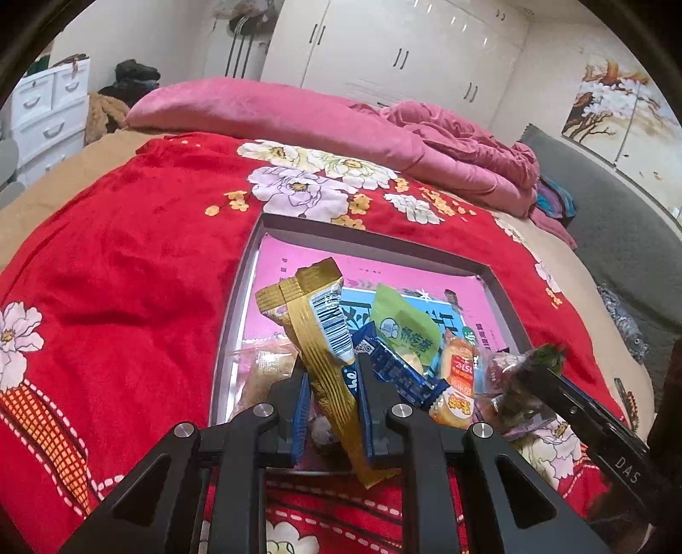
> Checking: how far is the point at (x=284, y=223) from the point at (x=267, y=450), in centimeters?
23.3 cm
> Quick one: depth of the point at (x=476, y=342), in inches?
10.1 in
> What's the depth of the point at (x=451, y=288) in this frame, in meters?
0.305 m
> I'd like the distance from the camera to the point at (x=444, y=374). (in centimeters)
18.3 cm
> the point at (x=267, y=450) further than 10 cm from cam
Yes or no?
no
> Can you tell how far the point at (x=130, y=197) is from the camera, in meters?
0.245 m
